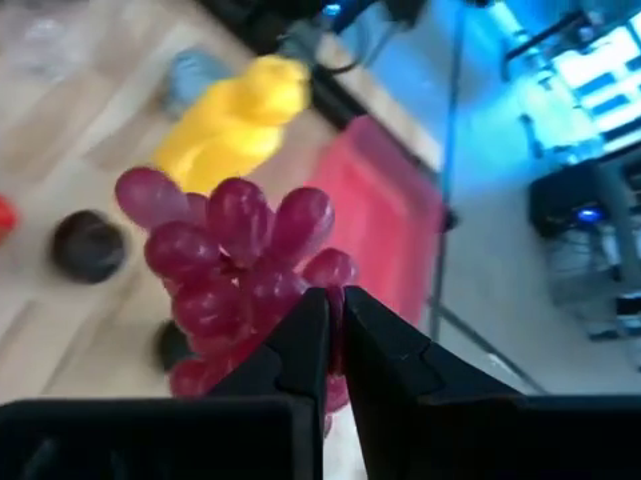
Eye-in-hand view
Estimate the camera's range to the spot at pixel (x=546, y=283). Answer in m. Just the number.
3.24
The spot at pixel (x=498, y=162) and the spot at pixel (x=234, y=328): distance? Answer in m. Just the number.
3.65
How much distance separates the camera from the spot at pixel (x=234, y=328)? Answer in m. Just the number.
0.13
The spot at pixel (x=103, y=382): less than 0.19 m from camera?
nope
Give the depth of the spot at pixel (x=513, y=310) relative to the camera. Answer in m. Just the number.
2.75
